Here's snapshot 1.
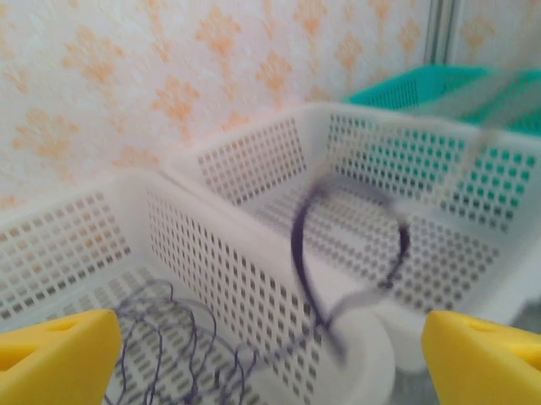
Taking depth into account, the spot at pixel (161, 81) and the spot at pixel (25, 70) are 12.8 centimetres apart.
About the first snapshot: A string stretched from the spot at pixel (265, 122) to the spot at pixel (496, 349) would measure 42.0 centimetres.
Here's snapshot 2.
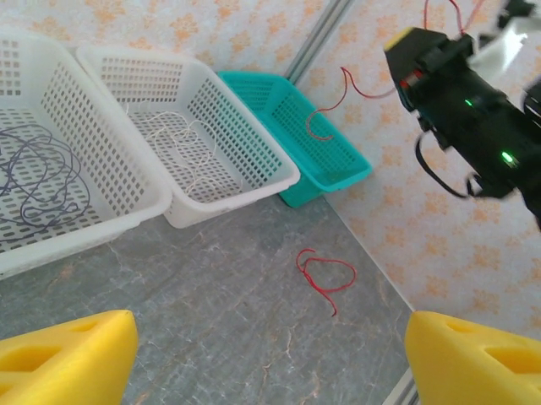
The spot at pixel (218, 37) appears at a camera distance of 67.9 centimetres.
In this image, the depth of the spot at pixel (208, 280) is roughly 48.3 centimetres.
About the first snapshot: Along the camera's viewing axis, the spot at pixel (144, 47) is 35.5 centimetres out.
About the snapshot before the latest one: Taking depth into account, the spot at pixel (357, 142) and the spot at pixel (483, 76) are 27.2 centimetres apart.
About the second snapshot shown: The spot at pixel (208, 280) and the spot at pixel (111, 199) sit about 17.7 centimetres from each other.
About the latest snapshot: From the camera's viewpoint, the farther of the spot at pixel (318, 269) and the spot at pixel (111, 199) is the spot at pixel (318, 269).
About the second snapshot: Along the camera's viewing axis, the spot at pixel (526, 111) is 27.0 centimetres out.
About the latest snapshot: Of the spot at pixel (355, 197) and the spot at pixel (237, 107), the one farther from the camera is the spot at pixel (355, 197).
